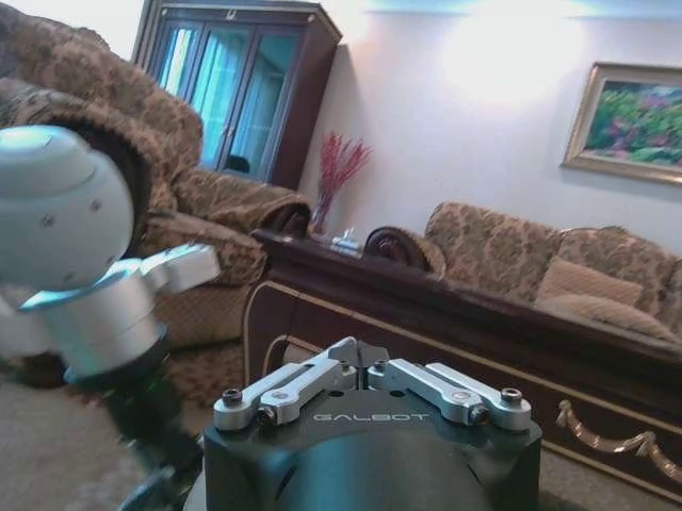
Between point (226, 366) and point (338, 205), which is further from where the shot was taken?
Point (338, 205).

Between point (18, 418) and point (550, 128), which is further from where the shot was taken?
Point (550, 128).

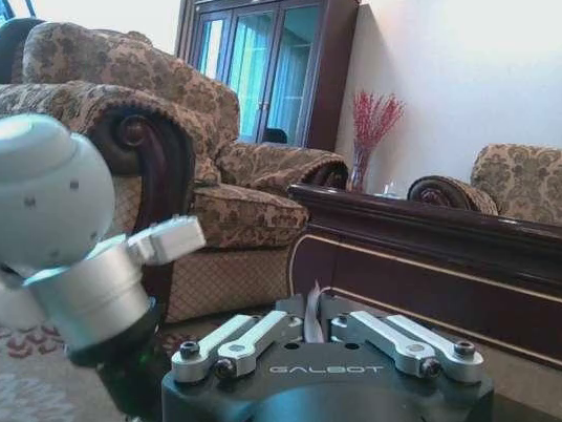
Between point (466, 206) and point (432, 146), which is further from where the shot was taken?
Point (432, 146).

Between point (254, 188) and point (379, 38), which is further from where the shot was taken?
Point (379, 38).

